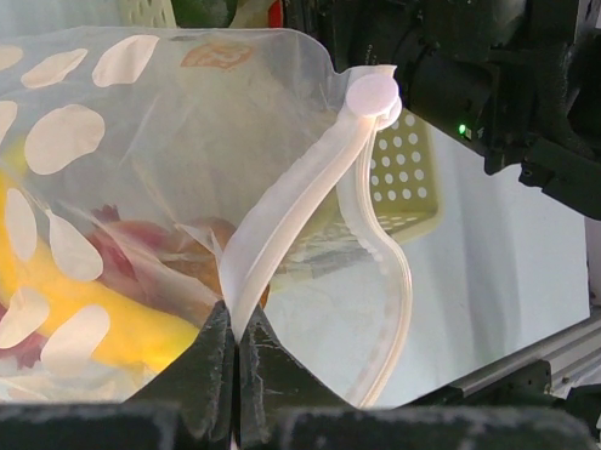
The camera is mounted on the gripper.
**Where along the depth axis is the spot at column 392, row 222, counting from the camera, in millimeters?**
The z-distance from the camera to the spot at column 392, row 222 is 431 mm.

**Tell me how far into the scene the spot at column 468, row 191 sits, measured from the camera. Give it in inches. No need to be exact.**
The distance between the lens and the spot at column 468, row 191 is 24 in.

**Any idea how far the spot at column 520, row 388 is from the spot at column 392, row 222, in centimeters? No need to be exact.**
The spot at column 392, row 222 lies at a distance from the spot at column 520, row 388 of about 33 cm.

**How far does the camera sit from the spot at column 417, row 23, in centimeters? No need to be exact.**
In this image, the depth of the spot at column 417, row 23 is roughly 27 cm.

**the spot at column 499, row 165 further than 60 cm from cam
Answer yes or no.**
no

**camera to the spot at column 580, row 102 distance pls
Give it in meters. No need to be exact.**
From the viewpoint of this photo, the spot at column 580, row 102 is 0.25 m away.

